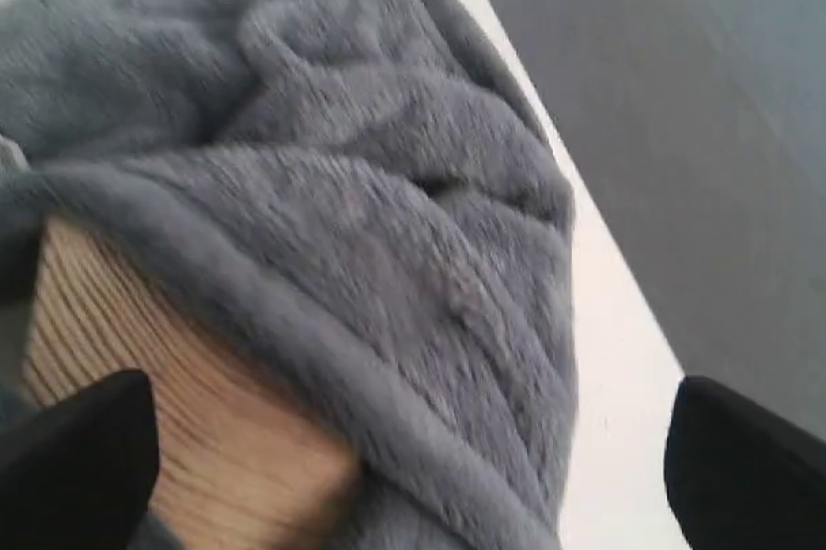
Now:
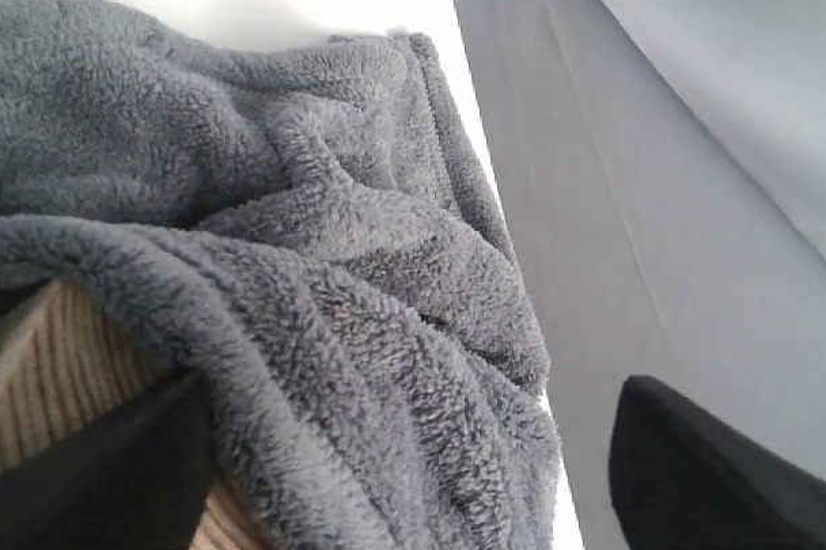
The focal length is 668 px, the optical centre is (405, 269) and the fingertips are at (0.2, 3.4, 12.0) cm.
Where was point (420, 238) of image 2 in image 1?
[399, 104]
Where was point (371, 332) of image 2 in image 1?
[330, 192]
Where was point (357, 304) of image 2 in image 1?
[311, 173]
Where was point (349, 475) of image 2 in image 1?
[322, 310]
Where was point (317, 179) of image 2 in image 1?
[279, 77]
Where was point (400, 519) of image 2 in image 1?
[378, 336]
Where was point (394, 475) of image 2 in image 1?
[368, 304]
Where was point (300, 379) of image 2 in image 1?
[262, 244]
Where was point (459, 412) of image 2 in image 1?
[430, 241]
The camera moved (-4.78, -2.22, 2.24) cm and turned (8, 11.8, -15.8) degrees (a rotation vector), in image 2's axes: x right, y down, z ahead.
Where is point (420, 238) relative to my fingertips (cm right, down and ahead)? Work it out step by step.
In image 1: (399, 104)
Lens distortion: small
With the camera's turn undone = (399, 104) rotated by (-8, -11.8, 15.8) degrees = (295, 183)
Shift in x = 295 - 420 = -125 px
Pixels from centre = 295 - 405 = -110 px
Depth = (focal length × move right - pixels from centre × move ahead) / shift = (668 × (-4.78) - (-110) × 2.24) / (-125) = (-3193.04 - (-246.4)) / (-125) = -2946.64 / (-125) = 23.6 cm
Right of the camera = (x - centre x) × depth / focal length = (420 - 405) × 23.6 / 668 = 0.5 cm
Down from the camera = (y - centre y) × depth / focal length = (238 - 269) × 23.6 / 668 = -1.1 cm
Offset = (right, down, depth) - fingertips = (0.5, -1.1, 23.6) - (0.2, 3.4, 12.0) = (0.3, -4.5, 11.6) cm
If I closed now, would that point be between the fingertips? no
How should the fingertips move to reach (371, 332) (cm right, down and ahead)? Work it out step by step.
In image 1: (330, 192)
Lens distortion: small
With the camera's turn undone = (330, 192) rotated by (-8, -11.8, 15.8) degrees = (200, 246)
Shift in x = 200 - 371 = -171 px
Pixels from centre = 200 - 405 = -205 px
Depth = (focal length × move right - pixels from centre × move ahead) / shift = (668 × (-4.78) - (-205) × 2.24) / (-171) = (-3193.04 - (-459.2)) / (-171) = -2733.84 / (-171) = 16.0 cm
Right of the camera = (x - centre x) × depth / focal length = (371 - 405) × 16.0 / 668 = -0.8 cm
Down from the camera = (y - centre y) × depth / focal length = (332 - 269) × 16.0 / 668 = 1.5 cm
Offset = (right, down, depth) - fingertips = (-0.8, 1.5, 16.0) - (0.2, 3.4, 12.0) = (-1.0, -1.9, 4.0) cm
If I closed now, would that point be between the fingertips? no
